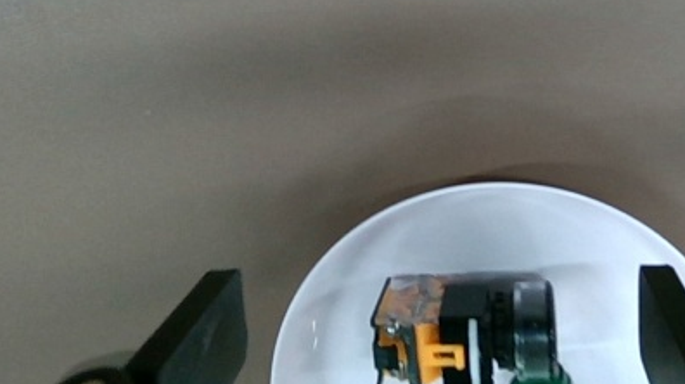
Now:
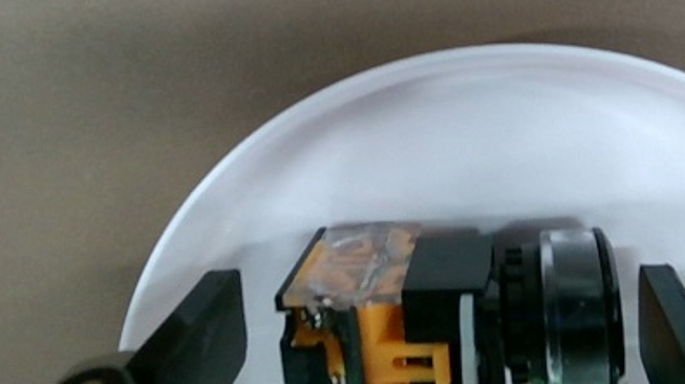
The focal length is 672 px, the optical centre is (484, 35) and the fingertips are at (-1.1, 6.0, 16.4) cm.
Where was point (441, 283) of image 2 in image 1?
[459, 313]
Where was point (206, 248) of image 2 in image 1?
[323, 288]
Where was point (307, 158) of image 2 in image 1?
[380, 237]
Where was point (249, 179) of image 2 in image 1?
[349, 249]
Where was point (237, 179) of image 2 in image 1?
[343, 250]
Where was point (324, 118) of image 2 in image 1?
[390, 216]
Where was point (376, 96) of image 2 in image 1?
[422, 202]
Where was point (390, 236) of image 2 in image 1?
[429, 283]
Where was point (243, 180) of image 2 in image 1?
[345, 250]
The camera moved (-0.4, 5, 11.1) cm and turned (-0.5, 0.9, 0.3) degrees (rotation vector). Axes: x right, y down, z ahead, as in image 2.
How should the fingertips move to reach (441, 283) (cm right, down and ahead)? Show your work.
Same point in image 1: (459, 313)
Lens distortion: small, but the parallax is too slight for a reliable depth
Depth by eye ≈ 13.0 cm
Right of the camera = (x - centre x) · depth / focal length = (441 - 484) · 13.0 / 672 = -0.8 cm
Down from the camera = (y - centre y) · depth / focal length = (283 - 35) · 13.0 / 672 = 4.8 cm
From the fingertips = (right, down, depth) - fingertips = (-0.8, 4.8, 13.0) - (-1.1, 6.0, 16.4) = (0.3, -1.2, -3.4) cm
Would the fingertips close on that exact spot? maybe
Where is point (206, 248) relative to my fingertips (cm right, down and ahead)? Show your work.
Same point in image 1: (323, 288)
Lens distortion: small
Without the rotation = (323, 288) rotated by (0.5, -0.9, -0.3) degrees = (314, 283)
Shift in x = 314 - 206 = 108 px
Pixels from centre = 314 - 484 = -170 px
Depth = (focal length · move right - pixels from centre · move ahead) / shift = (672 · (-0.4) - (-170) · 11.1) / 108 = (-268.8 - (-1887)) / 108 = 1618.2 / 108 = 15.0 cm
Right of the camera = (x - centre x) · depth / focal length = (206 - 484) · 15.0 / 672 = -6.2 cm
Down from the camera = (y - centre y) · depth / focal length = (248 - 35) · 15.0 / 672 = 4.8 cm
From the fingertips = (right, down, depth) - fingertips = (-6.2, 4.8, 15.0) - (-1.1, 6.0, 16.4) = (-5.1, -1.2, -1.4) cm
Would the fingertips close on that exact spot? no
